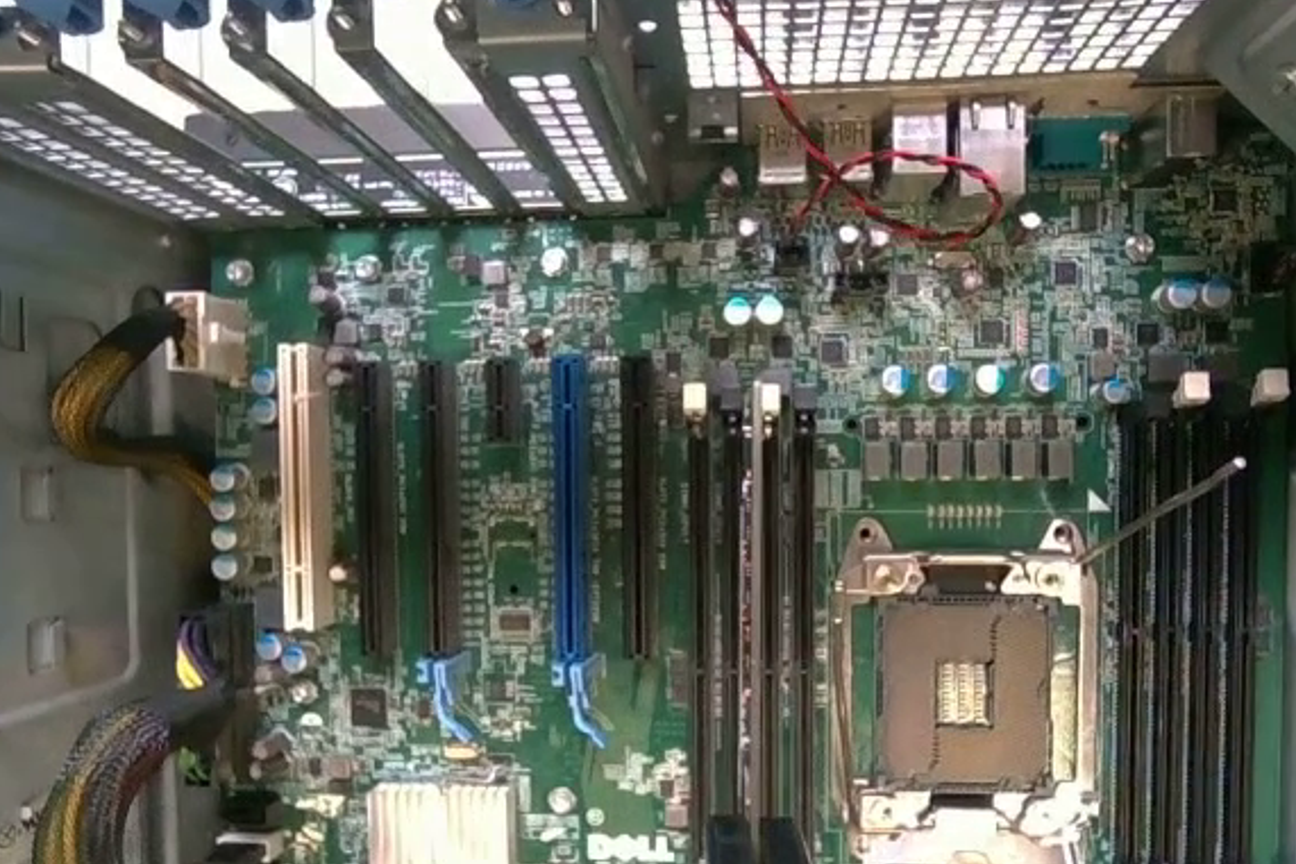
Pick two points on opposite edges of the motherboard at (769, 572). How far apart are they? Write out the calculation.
Actual size ≈ 31.7 cm
Edge pixels: (214, 568), (1283, 576)
Size in pixels = √((1283 − 214)² + (576 − 568)²) = 1069 px
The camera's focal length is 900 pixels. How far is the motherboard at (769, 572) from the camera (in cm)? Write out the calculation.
Distance = focal length × actual size ÷ size in pixels = 900 × 31.7 ÷ 1069 = 26.7 cm
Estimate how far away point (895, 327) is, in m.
0.26
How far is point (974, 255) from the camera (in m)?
0.26
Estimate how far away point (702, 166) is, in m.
0.26
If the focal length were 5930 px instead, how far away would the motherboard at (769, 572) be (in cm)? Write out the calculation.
Distance = focal length × actual size ÷ size in pixels = 5930 × 31.7 ÷ 1069 = 175.8 cm
